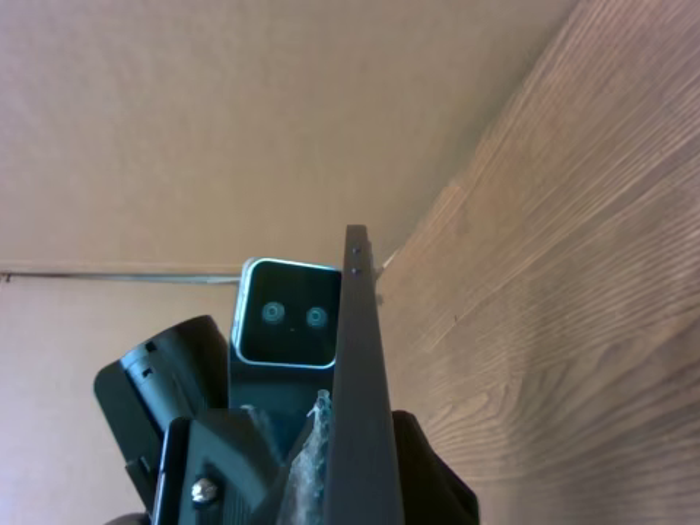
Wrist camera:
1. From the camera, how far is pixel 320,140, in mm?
526 millimetres
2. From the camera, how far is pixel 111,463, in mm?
782 millimetres
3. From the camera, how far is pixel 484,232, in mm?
481 millimetres
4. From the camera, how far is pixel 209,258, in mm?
817 millimetres
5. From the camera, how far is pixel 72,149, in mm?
522 millimetres
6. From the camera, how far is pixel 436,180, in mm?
596 millimetres
